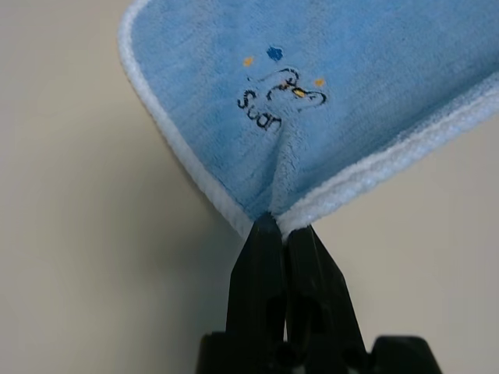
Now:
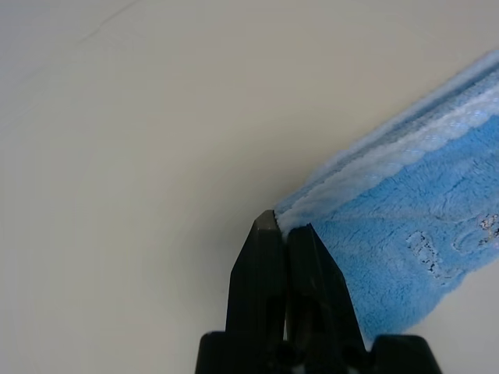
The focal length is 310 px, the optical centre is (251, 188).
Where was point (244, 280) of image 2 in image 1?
on the gripper
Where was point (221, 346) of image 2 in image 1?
on the gripper
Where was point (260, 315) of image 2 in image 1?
on the gripper
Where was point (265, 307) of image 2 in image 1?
on the gripper
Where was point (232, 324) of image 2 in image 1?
on the gripper
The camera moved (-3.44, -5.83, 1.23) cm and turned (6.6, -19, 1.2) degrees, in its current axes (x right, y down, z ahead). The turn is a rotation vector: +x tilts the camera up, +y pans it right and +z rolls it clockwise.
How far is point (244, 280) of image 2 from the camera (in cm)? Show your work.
Same point in image 1: it moves with the camera, so can't triangulate
Depth ~ 8.3 cm
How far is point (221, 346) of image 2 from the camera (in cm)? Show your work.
Same point in image 1: it moves with the camera, so can't triangulate
Depth ~ 6.1 cm
